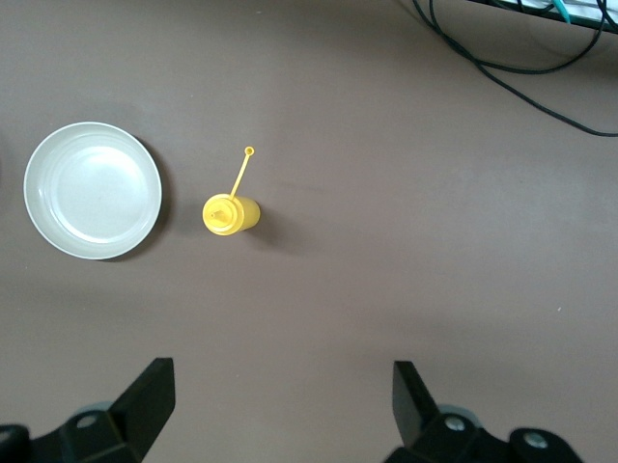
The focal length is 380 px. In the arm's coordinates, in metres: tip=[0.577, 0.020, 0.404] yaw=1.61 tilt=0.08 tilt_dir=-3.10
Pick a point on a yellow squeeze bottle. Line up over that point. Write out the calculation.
Yellow squeeze bottle: pixel (228, 214)
Where the gripper would land: (302, 262)
Offset right in the picture ≈ -0.079 m
Offset up in the picture ≈ 0.072 m
Picture right, in the arm's axes = (cos(yaw), sin(yaw)) = (cos(1.61), sin(1.61)) = (-0.039, 0.999)
Picture up, in the arm's axes = (-sin(yaw), cos(yaw)) = (-0.999, -0.039)
Move = offset right × picture right + offset up × picture up = -0.079 × (-0.039, 0.999) + 0.072 × (-0.999, -0.039) = (-0.069, -0.082) m
New position = tip + move = (0.577, 0.020) + (-0.069, -0.082) = (0.508, -0.062) m
Distance to move = √((-0.069)² + (-0.082)²) = 0.107 m
Lined up already (within 0.02 m)? 0.107 ≥ 0.02, so no
